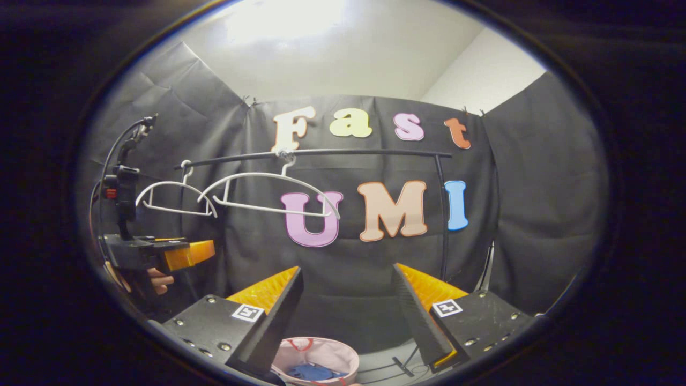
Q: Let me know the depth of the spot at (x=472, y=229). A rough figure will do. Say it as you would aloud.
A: Seven hundred eighty millimetres
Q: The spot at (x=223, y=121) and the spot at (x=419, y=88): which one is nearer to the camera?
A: The spot at (x=223, y=121)
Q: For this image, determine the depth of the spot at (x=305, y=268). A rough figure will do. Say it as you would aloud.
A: Seven hundred thirty-one millimetres
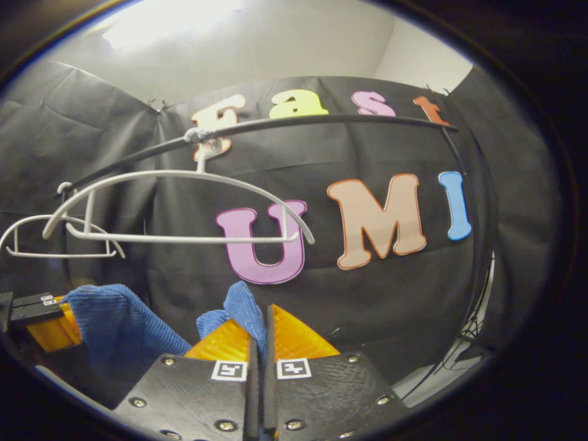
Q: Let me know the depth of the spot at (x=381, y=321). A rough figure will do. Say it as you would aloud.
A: Five hundred forty-one millimetres
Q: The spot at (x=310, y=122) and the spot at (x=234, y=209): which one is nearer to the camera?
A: The spot at (x=310, y=122)
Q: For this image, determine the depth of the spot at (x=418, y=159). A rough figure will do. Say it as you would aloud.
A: Six hundred thirty-four millimetres
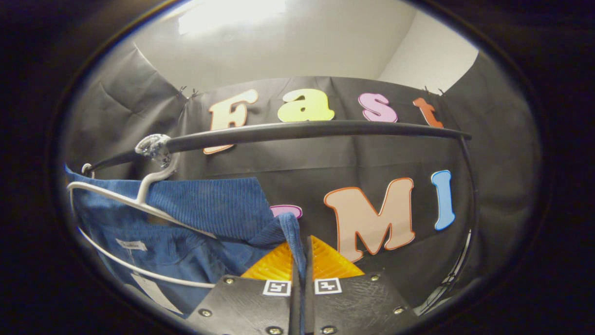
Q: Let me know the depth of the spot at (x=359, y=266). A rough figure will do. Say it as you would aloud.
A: Three hundred eighty-seven millimetres
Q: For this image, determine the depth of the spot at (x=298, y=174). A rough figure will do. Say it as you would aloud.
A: Five hundred seven millimetres
